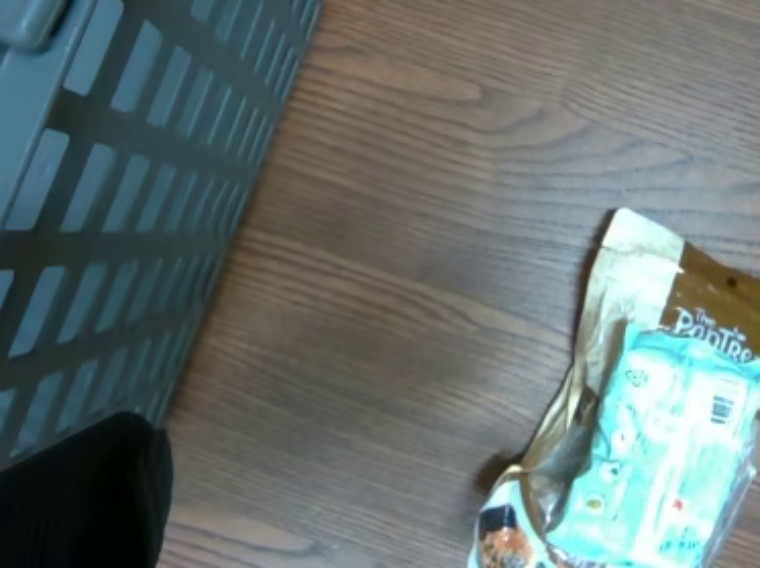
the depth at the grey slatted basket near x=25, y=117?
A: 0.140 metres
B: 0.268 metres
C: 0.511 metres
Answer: A
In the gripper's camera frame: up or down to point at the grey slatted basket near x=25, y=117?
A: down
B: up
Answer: B
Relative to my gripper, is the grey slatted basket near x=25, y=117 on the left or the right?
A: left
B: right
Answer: A
